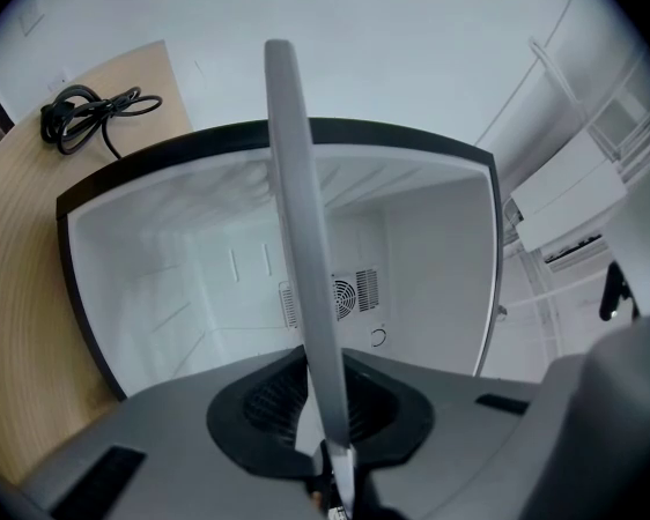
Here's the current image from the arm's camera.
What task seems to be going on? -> The gripper seems to be handling a flat grey panel, perhaps a lid or door, at an open white-lined container.
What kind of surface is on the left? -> A light wood-look tabletop.
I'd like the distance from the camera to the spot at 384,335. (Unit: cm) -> 35.9 cm.
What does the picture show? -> A wrist-camera view of a gripper at a thin grey panel in front of an open, dark-rimmed container with a white interior and vents, beside a wooden surface with a coiled black cable.
